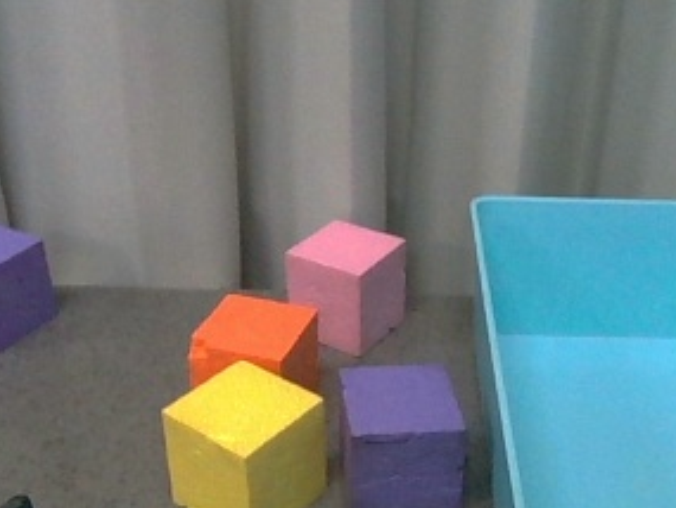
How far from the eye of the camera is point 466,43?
2.195 ft

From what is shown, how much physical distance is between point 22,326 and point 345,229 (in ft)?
0.77

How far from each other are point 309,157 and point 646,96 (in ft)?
0.81

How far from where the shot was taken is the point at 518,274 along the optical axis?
0.63 metres

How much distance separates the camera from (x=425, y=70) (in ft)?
2.24

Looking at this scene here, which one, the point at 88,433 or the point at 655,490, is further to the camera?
the point at 88,433

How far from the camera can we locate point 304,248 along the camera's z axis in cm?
63.8

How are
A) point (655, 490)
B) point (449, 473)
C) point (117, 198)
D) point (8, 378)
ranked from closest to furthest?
point (449, 473) → point (655, 490) → point (8, 378) → point (117, 198)

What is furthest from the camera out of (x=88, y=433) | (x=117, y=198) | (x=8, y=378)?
(x=117, y=198)

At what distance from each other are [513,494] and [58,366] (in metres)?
0.36

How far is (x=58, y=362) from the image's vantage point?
2.049 feet

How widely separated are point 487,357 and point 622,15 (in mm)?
313

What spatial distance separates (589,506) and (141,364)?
29.9cm

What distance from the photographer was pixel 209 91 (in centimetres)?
65.5

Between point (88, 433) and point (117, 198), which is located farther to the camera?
point (117, 198)

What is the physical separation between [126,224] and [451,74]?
25.9cm

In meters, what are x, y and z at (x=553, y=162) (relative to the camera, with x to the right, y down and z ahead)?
(0.159, -0.067, 0.702)

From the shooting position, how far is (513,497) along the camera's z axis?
357 millimetres

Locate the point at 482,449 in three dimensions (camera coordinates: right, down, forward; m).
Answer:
(0.083, 0.113, 0.540)

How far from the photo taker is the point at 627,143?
71.0cm

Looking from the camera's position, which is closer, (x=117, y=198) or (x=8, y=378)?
(x=8, y=378)

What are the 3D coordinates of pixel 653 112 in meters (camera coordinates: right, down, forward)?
(0.227, -0.101, 0.689)

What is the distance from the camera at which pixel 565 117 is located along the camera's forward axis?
694 mm
